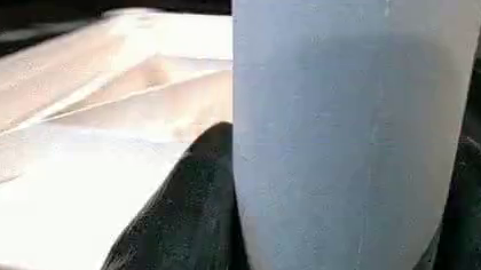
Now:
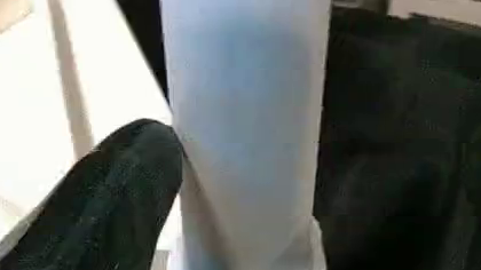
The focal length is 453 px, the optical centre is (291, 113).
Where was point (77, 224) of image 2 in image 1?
on the gripper
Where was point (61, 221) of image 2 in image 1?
on the gripper
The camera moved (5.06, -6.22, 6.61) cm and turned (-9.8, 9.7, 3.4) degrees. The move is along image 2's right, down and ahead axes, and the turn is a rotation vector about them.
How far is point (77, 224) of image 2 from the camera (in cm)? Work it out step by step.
Same point in image 1: it moves with the camera, so can't triangulate
Depth by eye ~ 6.6 cm
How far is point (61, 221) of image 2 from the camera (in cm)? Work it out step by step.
Same point in image 1: it moves with the camera, so can't triangulate
Depth by eye ~ 6.6 cm
